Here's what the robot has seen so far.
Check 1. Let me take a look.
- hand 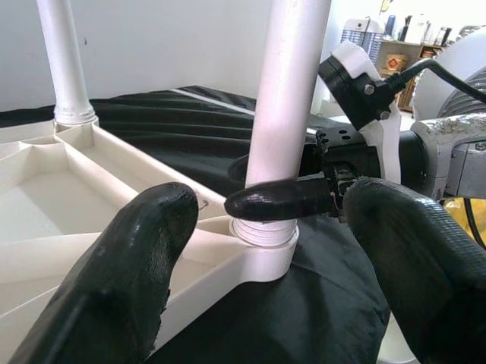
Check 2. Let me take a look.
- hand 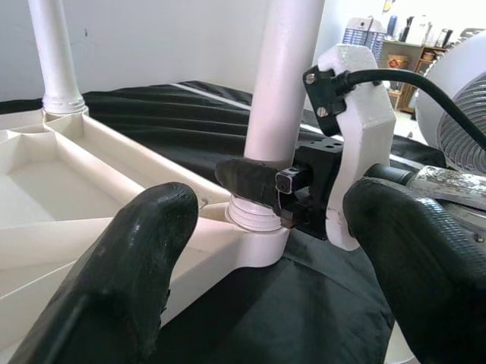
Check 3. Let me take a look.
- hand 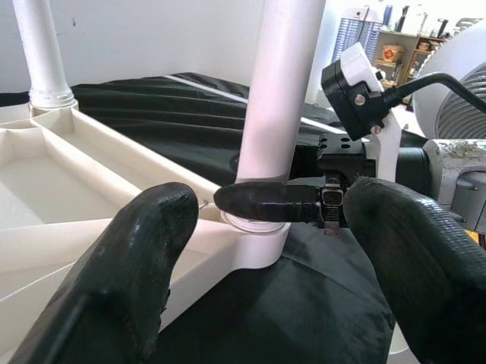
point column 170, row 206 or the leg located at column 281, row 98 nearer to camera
Point column 170, row 206
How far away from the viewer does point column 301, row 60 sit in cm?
17.1 centimeters
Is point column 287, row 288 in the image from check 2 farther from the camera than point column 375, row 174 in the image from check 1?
Yep
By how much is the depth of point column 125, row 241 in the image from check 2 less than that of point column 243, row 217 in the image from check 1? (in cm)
15.0 centimeters
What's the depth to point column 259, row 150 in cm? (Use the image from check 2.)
20.4 centimeters
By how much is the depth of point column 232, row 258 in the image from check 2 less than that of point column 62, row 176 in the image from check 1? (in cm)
8.0 centimeters
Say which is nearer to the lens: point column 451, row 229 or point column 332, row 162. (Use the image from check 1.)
Point column 451, row 229
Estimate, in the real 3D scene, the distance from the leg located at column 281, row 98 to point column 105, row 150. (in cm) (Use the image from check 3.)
22.2 centimeters
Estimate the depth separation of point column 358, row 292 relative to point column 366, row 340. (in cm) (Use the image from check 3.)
3.3 centimeters
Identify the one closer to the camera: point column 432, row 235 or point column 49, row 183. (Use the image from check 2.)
Point column 432, row 235
